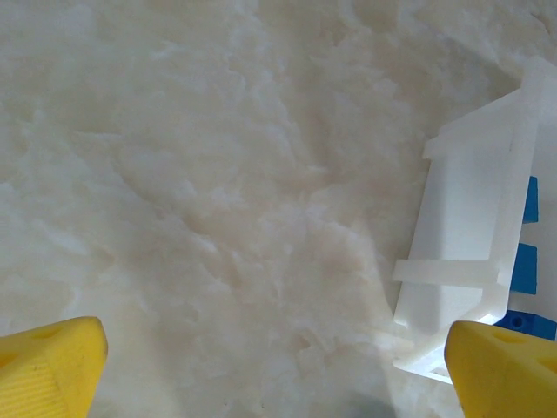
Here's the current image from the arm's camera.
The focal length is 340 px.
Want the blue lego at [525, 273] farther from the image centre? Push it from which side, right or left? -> Left.
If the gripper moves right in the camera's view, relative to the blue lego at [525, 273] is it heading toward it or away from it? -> Toward it.
